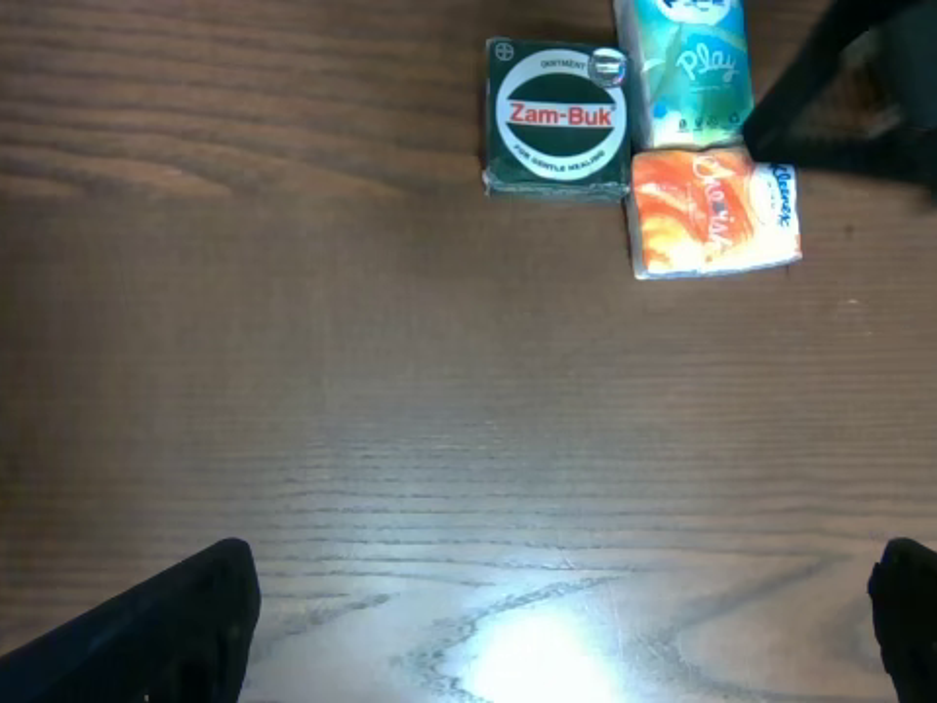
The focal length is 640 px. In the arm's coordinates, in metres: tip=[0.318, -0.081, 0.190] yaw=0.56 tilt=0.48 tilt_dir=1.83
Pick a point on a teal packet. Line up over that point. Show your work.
Teal packet: pixel (684, 36)
Going straight down, the gripper lands at: (492, 425)
Offset right in the picture ≈ 0.076 m
Offset up in the picture ≈ 0.168 m
Picture right, in the arm's axes = (cos(yaw), sin(yaw)) = (cos(0.56), sin(0.56)) = (0.847, 0.531)
Picture up, in the arm's axes = (-sin(yaw), cos(yaw)) = (-0.531, 0.847)
Move = offset right · picture right + offset up · picture up = 0.076 · (0.847, 0.531) + 0.168 · (-0.531, 0.847) = (-0.025, 0.183) m
Goal = tip + move = (0.318, -0.081) + (-0.025, 0.183) = (0.293, 0.102) m
Distance to move = √((-0.025)² + 0.183²) = 0.185 m
Lined up already (within 0.02 m)? 0.185 ≥ 0.02, so no
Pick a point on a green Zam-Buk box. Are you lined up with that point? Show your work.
Green Zam-Buk box: pixel (559, 129)
Going straight down, the gripper lands at: (492, 425)
Offset right in the picture ≈ 0.026 m
Offset up in the picture ≈ 0.129 m
Picture right, in the arm's axes = (cos(yaw), sin(yaw)) = (cos(0.56), sin(0.56)) = (0.847, 0.531)
Picture up, in the arm's axes = (-sin(yaw), cos(yaw)) = (-0.531, 0.847)
Move = offset right · picture right + offset up · picture up = 0.026 · (0.847, 0.531) + 0.129 · (-0.531, 0.847) = (-0.046, 0.123) m
Goal = tip + move = (0.318, -0.081) + (-0.046, 0.123) = (0.272, 0.042) m
Distance to move = √((-0.046)² + 0.123²) = 0.131 m
Lined up (within 0.02 m)? 0.131 ≥ 0.02, so no
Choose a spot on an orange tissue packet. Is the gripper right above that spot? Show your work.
Orange tissue packet: pixel (709, 207)
Going straight down, the gripper lands at: (492, 425)
Offset right in the picture ≈ 0.089 m
Offset up in the picture ≈ 0.097 m
Picture right, in the arm's axes = (cos(yaw), sin(yaw)) = (cos(0.56), sin(0.56)) = (0.847, 0.531)
Picture up, in the arm's axes = (-sin(yaw), cos(yaw)) = (-0.531, 0.847)
Move = offset right · picture right + offset up · picture up = 0.089 · (0.847, 0.531) + 0.097 · (-0.531, 0.847) = (0.024, 0.129) m
Goal = tip + move = (0.318, -0.081) + (0.024, 0.129) = (0.342, 0.048) m
Distance to move = √(0.024² + 0.129²) = 0.131 m
Lined up (within 0.02 m)? 0.131 ≥ 0.02, so no
